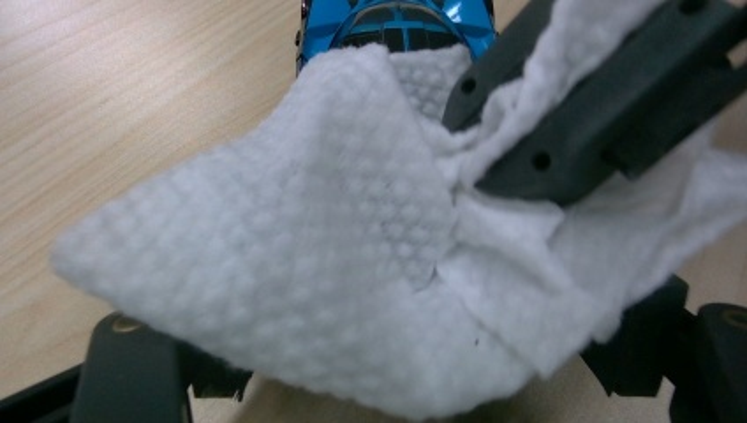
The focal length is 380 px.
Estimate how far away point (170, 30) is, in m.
0.162
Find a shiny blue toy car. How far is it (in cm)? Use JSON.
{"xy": [397, 22], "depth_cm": 11.2}
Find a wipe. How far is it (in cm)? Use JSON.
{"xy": [335, 245], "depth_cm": 5.9}
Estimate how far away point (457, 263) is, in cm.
6.2
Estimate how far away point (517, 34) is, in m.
0.063
